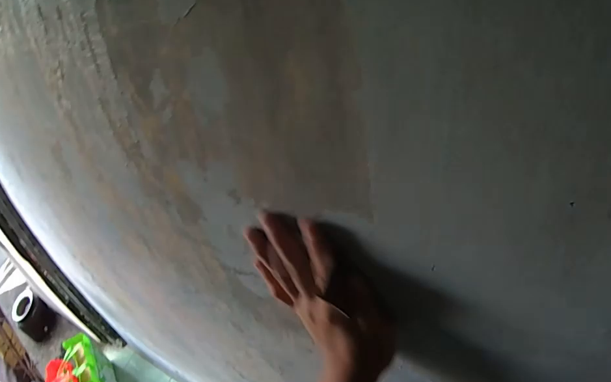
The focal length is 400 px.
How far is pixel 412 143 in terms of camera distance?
0.20m

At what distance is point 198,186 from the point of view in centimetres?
35.4

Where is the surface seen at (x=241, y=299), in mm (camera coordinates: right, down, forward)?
(-86, 133, 493)

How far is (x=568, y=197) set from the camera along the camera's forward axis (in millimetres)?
171

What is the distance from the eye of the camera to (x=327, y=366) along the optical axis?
1.119 ft

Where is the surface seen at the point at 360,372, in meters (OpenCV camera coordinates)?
(0.043, 0.159, 0.324)

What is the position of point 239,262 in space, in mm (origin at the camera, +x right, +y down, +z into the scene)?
(-71, 71, 414)

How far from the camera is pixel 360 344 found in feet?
1.03

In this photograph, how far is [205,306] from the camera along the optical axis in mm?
583

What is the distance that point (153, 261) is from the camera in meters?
0.58

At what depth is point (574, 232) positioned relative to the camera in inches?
7.11

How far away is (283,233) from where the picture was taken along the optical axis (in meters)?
0.31
